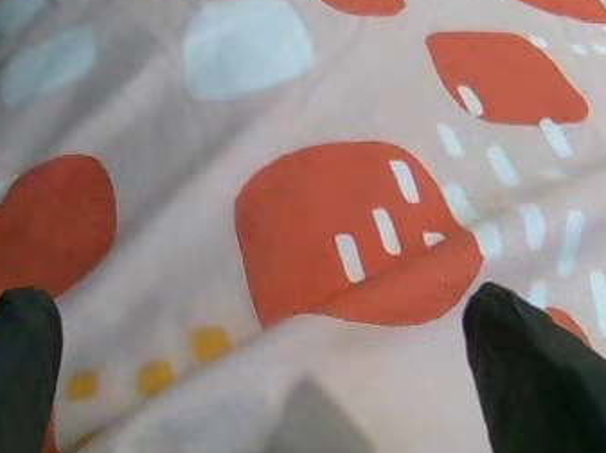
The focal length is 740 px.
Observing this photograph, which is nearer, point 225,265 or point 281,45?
point 225,265

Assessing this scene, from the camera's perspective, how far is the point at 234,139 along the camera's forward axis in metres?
0.211

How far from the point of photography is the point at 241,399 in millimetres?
150

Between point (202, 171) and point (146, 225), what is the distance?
0.023 m

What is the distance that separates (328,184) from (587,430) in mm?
123

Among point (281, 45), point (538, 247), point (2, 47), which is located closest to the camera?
point (538, 247)

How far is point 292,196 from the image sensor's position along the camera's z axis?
0.193 meters

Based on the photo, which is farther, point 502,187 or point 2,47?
point 2,47

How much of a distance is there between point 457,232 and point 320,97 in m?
0.060

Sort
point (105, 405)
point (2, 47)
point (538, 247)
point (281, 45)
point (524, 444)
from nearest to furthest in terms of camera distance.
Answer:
point (524, 444) < point (105, 405) < point (538, 247) < point (281, 45) < point (2, 47)

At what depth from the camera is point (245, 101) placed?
0.729 ft

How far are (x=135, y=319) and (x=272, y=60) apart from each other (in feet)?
0.341

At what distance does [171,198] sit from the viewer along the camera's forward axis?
0.649ft

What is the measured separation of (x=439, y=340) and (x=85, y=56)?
0.551 feet

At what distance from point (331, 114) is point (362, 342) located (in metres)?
0.080

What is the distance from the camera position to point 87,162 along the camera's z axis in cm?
22.0

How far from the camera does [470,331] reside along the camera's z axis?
0.111 meters

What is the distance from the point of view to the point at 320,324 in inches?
6.53

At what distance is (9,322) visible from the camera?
0.306 feet

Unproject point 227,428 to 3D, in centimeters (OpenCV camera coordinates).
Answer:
(-1.5, 4.0, 14.7)

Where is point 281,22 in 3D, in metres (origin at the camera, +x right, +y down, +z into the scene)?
(-0.008, -0.071, 0.252)

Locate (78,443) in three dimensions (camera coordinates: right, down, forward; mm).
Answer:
(-48, 46, 153)
